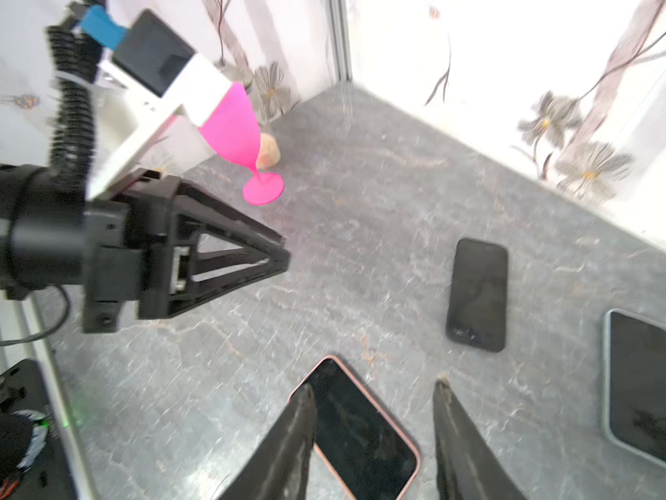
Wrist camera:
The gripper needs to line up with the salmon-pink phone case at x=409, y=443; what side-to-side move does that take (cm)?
It's 4.4 cm to the right.
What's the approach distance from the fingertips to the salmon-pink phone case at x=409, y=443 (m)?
0.119 m more.
